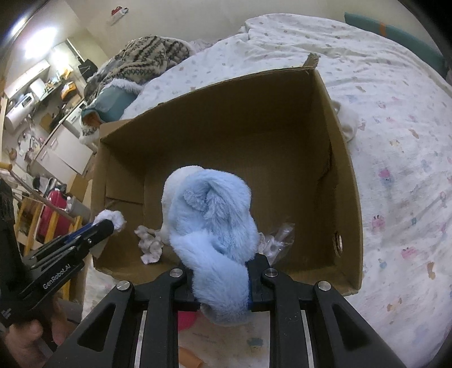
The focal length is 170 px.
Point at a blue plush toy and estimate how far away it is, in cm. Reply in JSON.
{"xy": [212, 226], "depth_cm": 8.7}
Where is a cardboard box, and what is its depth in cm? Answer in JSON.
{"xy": [342, 158], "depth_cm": 10.3}
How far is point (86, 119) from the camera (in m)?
0.383
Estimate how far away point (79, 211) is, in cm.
115.1
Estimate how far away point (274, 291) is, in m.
0.065
